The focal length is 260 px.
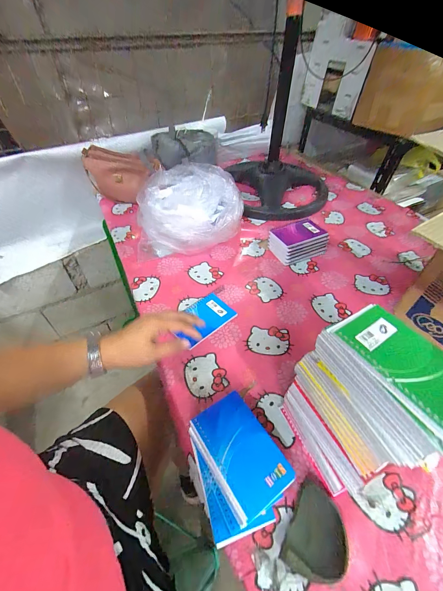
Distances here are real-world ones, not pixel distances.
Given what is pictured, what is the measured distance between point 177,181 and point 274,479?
740mm

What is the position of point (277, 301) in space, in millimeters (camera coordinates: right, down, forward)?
(128, 13, 604)

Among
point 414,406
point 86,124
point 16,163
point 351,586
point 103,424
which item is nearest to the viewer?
point 414,406

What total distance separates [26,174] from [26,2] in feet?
2.172

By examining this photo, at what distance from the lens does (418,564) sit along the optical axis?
316mm

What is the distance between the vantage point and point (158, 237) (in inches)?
26.32

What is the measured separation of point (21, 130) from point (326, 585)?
1228 mm

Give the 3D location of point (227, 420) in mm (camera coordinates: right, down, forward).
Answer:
(8, 178, 376)

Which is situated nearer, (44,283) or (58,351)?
(58,351)

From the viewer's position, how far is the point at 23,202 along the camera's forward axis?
33.77 inches

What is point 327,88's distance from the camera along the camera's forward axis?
3.427ft

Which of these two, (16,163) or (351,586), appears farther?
(16,163)

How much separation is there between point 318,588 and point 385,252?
0.703 meters

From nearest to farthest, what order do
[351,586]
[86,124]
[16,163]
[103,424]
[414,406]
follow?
[414,406]
[351,586]
[103,424]
[16,163]
[86,124]

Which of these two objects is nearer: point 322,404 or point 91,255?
point 322,404

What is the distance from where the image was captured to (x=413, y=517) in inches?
13.55

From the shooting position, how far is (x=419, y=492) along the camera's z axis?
0.363 metres

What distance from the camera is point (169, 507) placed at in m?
0.856

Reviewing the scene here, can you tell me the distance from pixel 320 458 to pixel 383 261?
0.548m

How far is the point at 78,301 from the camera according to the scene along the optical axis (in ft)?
3.832

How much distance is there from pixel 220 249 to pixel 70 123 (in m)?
0.911

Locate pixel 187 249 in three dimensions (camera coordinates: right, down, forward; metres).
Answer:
(-0.086, -0.118, 0.673)

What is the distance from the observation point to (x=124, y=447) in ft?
1.435
